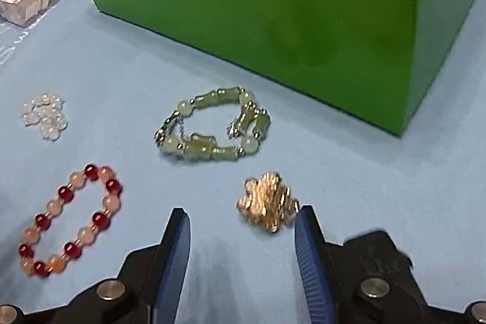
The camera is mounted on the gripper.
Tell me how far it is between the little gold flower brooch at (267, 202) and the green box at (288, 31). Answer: Around 2.9 in.
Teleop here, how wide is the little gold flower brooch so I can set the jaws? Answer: 0.8 in or so.
